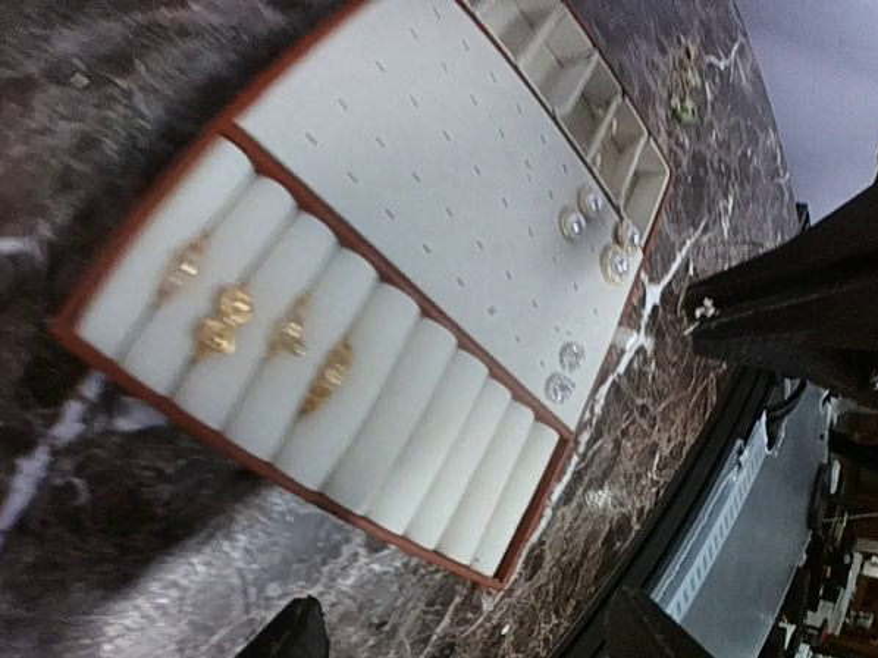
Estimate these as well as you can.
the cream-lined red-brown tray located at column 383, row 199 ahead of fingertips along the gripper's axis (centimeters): 7
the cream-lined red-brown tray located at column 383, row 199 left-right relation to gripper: left
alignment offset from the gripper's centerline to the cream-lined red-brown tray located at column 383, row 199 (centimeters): 2 to the left, then 7 up
